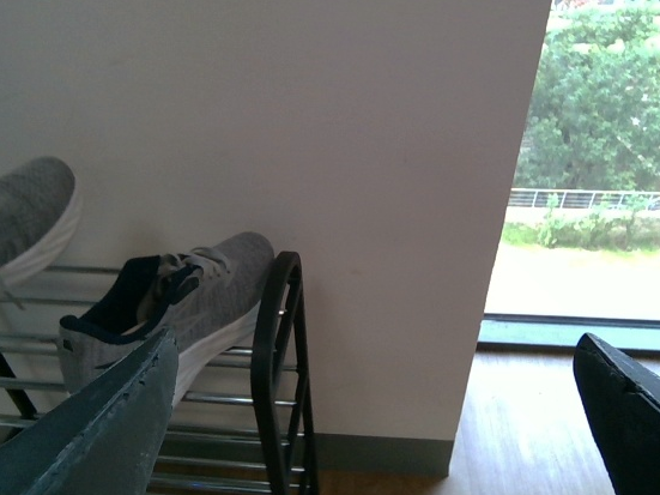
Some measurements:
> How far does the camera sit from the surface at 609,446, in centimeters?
The depth is 8.8 centimeters.
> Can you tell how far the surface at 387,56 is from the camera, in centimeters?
That's 47.5 centimeters.
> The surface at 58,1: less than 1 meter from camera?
yes
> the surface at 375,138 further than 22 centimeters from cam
yes
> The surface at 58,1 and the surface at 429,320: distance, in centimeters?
~56.6 centimeters
